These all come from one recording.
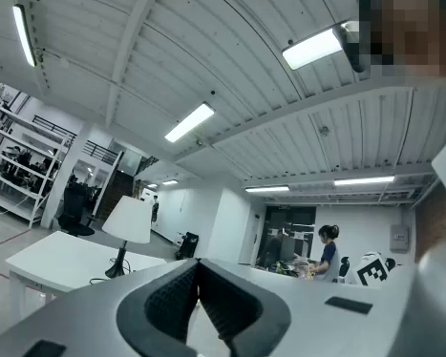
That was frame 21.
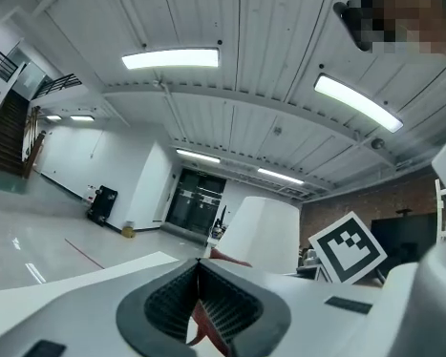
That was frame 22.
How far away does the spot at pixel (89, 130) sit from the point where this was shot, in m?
3.09 meters
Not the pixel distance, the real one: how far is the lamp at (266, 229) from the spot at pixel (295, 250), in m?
0.08 meters
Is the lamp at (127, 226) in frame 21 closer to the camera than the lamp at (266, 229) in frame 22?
no
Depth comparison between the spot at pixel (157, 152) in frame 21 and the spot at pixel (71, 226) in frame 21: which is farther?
the spot at pixel (157, 152) in frame 21
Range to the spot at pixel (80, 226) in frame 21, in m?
1.66 meters
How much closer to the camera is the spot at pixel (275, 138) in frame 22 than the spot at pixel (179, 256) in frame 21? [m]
0.75 meters
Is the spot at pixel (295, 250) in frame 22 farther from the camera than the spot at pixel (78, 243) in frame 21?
no
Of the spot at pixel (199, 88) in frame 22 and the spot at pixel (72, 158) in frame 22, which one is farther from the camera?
the spot at pixel (72, 158) in frame 22
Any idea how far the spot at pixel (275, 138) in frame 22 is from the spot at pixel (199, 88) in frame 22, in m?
1.72 meters
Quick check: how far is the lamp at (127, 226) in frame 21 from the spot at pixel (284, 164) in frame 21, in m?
3.32 meters
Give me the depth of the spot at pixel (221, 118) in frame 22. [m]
2.74 meters
